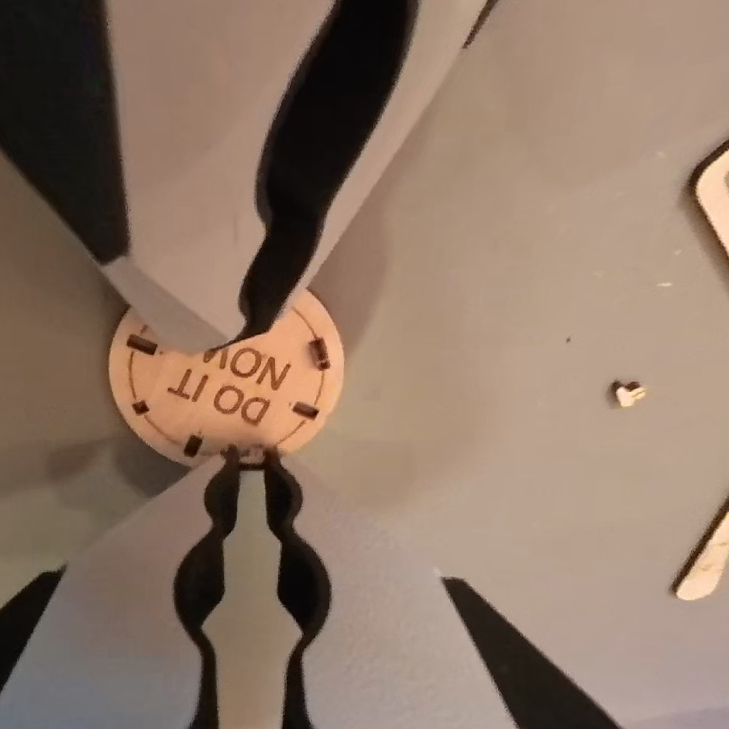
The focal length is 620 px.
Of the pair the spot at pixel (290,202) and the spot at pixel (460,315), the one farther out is the spot at pixel (460,315).
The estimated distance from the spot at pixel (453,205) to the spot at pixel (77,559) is 0.10 meters.
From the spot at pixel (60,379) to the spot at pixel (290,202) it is 0.07 meters.
